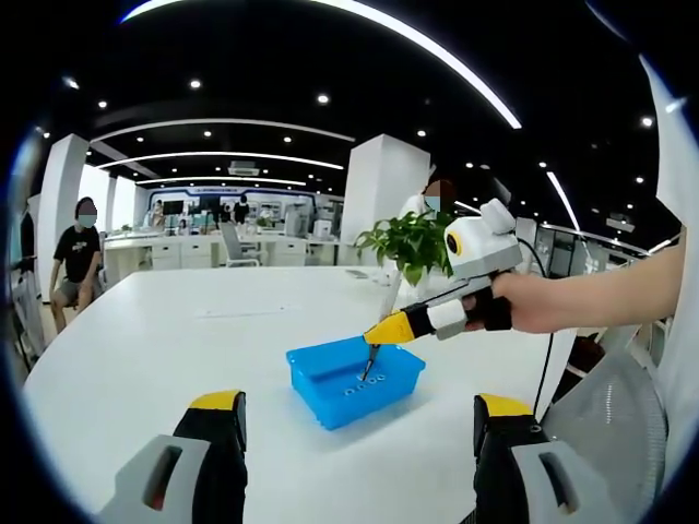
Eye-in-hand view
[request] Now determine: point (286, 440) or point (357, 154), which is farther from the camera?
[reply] point (357, 154)
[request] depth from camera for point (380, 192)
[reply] 3033 mm
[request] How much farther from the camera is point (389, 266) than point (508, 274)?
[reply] 701 mm
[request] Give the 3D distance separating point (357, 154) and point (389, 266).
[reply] 3300 mm
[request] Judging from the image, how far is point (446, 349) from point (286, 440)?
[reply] 379 mm
